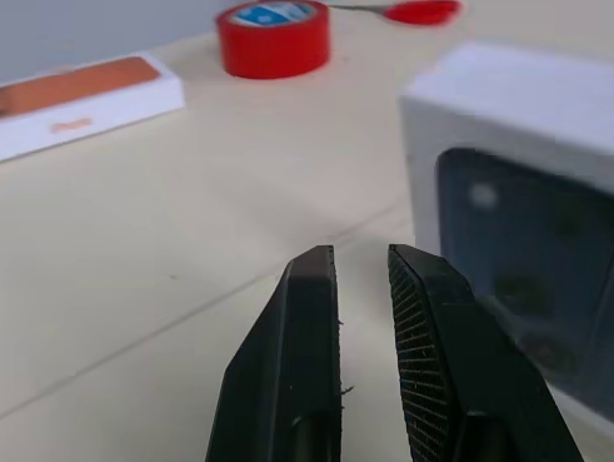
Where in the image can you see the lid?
(577, 277)

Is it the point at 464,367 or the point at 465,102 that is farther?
the point at 465,102

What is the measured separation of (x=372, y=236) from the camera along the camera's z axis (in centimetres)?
26.6

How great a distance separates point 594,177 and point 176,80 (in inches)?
14.90

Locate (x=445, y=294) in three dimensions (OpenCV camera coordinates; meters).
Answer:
(0.021, 0.009, 0.073)

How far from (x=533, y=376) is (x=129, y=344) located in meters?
0.199

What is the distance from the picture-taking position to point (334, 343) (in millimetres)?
65

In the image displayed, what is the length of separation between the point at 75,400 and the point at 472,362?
0.192 metres

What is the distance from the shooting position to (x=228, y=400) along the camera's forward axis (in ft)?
0.206

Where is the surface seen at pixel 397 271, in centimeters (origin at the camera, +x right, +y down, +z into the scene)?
(1.7, 0.7, 9.2)

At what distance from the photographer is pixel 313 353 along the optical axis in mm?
64

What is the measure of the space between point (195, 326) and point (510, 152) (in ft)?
0.551

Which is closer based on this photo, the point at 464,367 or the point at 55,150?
the point at 464,367

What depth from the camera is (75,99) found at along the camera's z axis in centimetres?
39.0

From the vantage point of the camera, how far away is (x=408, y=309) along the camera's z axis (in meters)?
0.080

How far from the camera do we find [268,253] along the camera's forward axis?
0.867ft

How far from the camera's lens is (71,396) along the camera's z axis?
0.680 ft
